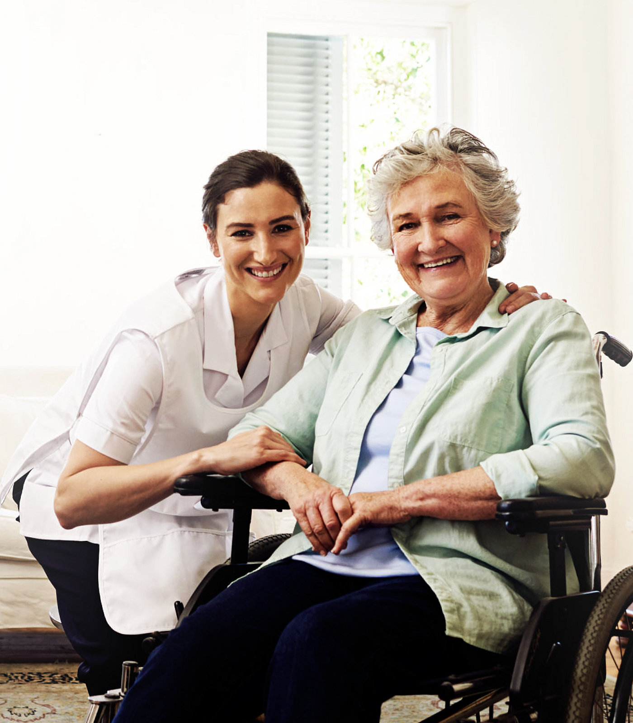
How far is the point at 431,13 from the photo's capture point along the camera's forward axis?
12.1 ft

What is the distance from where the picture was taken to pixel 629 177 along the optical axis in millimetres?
3367

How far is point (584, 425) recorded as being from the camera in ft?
4.06

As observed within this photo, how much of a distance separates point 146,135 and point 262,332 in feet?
6.89

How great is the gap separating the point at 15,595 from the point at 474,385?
1.96 m

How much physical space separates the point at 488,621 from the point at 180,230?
2.70m

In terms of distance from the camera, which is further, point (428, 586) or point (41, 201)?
point (41, 201)

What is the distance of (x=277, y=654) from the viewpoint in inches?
44.3

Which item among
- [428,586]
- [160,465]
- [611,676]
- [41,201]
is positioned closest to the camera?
[428,586]

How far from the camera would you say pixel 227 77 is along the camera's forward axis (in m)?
3.58

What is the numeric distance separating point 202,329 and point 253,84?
227 cm

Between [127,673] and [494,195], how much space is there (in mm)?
1151

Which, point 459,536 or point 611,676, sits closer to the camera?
point 459,536

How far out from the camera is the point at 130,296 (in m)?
3.50

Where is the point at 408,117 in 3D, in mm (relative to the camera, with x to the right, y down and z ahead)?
(449, -1184, 3756)

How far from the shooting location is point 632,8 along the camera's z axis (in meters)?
3.36

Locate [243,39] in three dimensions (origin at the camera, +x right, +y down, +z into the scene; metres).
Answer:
(-0.34, -1.50, 3.59)

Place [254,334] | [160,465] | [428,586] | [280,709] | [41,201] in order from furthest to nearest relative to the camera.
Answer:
[41,201] > [254,334] > [160,465] > [428,586] > [280,709]

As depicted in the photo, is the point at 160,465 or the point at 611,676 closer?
the point at 160,465

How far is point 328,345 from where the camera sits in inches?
65.7

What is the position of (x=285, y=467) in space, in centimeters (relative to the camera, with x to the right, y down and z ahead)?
(-6, 19, 142)

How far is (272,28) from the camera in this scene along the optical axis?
3.61 m

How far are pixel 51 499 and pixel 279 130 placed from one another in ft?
7.88
